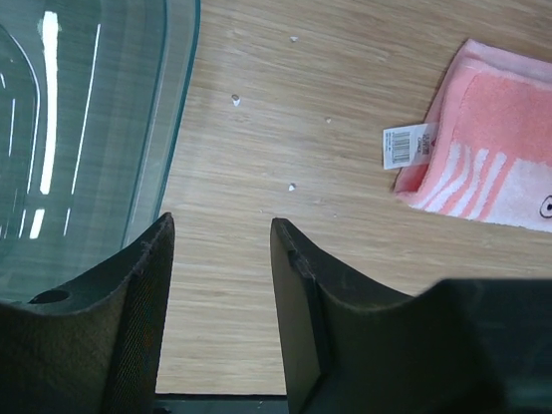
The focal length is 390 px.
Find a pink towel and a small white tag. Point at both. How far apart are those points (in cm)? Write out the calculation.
Pink towel: pixel (488, 172), depth ≈ 30.1 cm
Small white tag: pixel (409, 145), depth ≈ 28.4 cm
Gap across the image ≈ 7.3 cm
Depth gap = 30.1 − 28.4 = 1.7 cm
Distance = √(gap across the image² + depth gap²) = √(7.3² + 1.7²) = 7.5 cm
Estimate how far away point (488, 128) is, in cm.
28.6
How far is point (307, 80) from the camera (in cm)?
25.5
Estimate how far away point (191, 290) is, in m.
0.305
